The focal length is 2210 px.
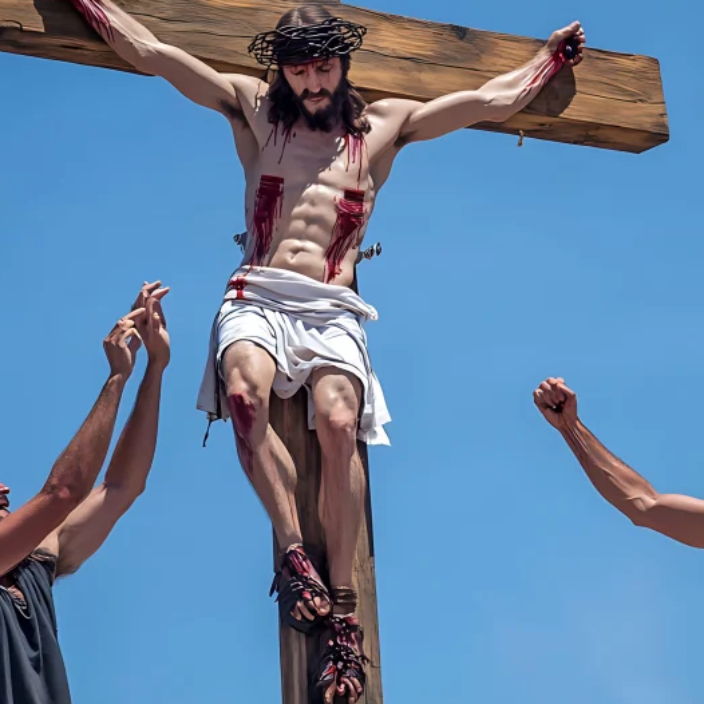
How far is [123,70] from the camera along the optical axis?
7.07 metres

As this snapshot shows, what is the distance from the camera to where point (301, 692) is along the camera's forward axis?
6607mm

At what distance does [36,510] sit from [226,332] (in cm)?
104

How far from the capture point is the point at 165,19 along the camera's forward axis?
280 inches

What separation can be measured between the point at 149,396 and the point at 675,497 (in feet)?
6.54

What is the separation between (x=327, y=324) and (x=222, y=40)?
1.03 meters

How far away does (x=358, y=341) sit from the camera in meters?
6.90

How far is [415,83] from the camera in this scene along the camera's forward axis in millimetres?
7471

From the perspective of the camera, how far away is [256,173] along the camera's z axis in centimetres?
701

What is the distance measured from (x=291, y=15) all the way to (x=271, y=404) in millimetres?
1297

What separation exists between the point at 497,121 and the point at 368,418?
1317mm

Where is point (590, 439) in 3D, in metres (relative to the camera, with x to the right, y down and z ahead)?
(0.83, 0.30, 7.65)

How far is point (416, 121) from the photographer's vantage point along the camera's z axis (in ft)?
24.1

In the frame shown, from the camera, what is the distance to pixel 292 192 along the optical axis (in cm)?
697

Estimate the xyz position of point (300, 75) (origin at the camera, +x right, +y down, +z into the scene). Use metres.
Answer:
(-0.16, -0.88, 7.04)

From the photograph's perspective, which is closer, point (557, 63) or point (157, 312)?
point (157, 312)

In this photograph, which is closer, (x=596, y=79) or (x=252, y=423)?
(x=252, y=423)

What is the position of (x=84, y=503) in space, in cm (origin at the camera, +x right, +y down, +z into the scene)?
(-81, 46, 673)

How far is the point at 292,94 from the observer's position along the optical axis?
7048 mm

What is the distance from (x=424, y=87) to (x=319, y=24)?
529 mm
